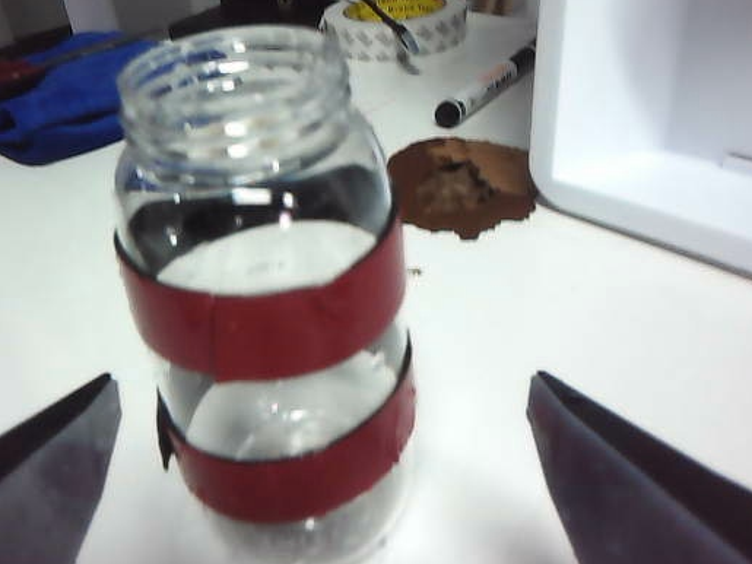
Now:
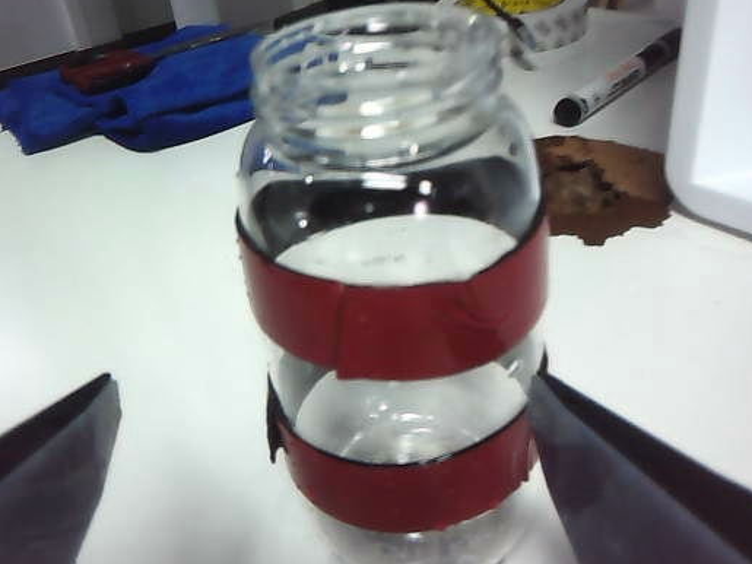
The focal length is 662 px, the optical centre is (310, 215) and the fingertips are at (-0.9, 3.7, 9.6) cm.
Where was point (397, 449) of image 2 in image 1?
[290, 445]
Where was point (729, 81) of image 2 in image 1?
[575, 84]
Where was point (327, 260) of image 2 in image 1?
[200, 274]
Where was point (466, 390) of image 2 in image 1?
[347, 382]
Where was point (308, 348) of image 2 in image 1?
[188, 358]
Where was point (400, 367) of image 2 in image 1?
[271, 368]
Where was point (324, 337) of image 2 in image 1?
[200, 346]
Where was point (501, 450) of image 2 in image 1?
[376, 433]
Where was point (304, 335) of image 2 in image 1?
[183, 346]
